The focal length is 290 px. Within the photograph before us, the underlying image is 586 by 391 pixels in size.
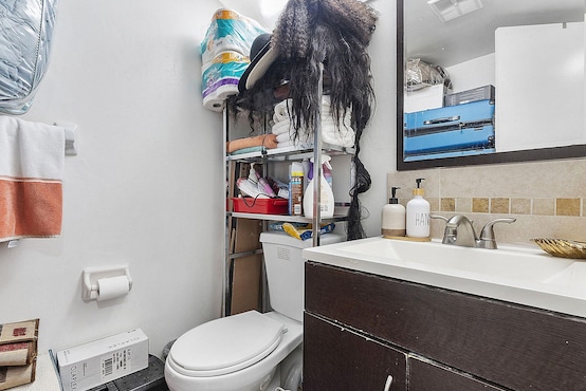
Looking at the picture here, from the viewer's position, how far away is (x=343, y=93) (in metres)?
1.21

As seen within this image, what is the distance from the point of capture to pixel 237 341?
1.13 m

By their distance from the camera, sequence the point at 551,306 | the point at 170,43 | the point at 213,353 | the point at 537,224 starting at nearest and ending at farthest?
the point at 551,306
the point at 537,224
the point at 213,353
the point at 170,43

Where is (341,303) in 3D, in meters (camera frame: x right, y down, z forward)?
(0.13, 0.30, 0.78)

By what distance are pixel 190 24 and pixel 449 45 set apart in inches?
50.0

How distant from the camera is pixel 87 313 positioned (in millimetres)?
1254

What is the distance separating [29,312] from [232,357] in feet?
2.64

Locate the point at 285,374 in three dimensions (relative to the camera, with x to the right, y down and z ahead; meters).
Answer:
(-0.03, 0.80, 1.28)

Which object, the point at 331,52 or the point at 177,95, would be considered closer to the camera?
the point at 331,52

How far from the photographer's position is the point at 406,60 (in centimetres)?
120

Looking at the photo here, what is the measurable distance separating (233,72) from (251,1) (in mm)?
559

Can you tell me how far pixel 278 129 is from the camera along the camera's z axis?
1344mm

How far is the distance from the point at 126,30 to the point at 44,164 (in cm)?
72

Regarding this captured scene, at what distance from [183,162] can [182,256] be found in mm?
489

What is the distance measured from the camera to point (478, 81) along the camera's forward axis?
1.00 meters

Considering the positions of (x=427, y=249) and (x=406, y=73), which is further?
(x=406, y=73)

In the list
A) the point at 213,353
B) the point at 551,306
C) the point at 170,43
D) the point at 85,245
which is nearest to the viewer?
the point at 551,306

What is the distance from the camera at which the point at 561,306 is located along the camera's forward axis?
0.46m

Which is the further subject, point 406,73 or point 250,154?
point 250,154

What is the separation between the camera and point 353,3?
1212 mm

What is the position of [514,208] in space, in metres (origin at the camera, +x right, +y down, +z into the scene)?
(0.72, 0.04, 0.92)

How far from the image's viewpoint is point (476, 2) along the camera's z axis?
104 centimetres

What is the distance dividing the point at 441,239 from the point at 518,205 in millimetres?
270
